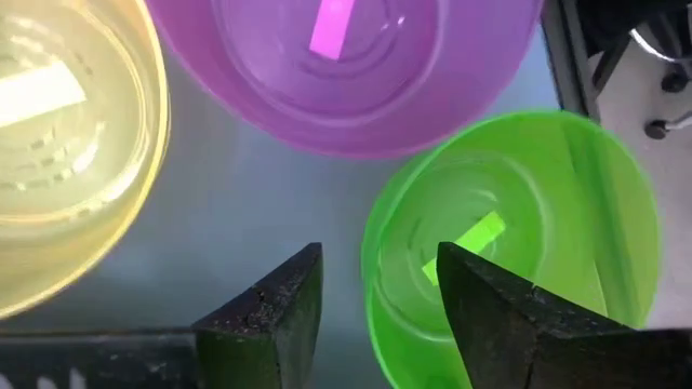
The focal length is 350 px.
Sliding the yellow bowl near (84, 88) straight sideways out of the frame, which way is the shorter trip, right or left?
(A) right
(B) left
B
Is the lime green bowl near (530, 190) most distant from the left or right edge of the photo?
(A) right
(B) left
B
